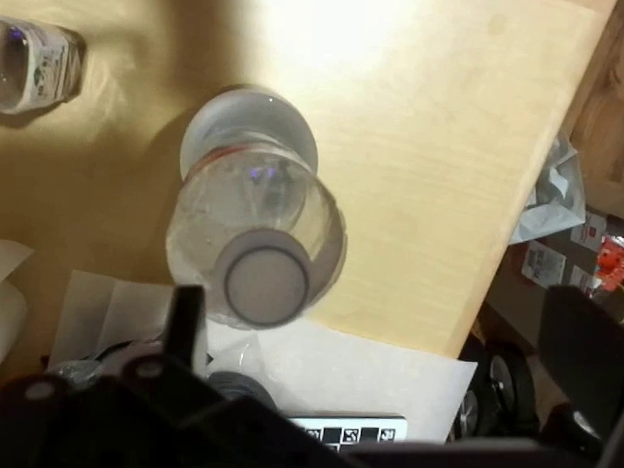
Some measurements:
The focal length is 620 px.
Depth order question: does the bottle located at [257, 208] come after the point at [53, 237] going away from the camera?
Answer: No
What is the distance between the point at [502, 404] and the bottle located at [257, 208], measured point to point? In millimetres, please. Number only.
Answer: 1446
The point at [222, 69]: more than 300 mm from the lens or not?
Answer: Yes
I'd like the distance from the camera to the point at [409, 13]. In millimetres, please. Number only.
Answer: 567
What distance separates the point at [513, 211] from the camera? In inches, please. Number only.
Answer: 25.0
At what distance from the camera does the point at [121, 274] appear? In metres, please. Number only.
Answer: 0.598
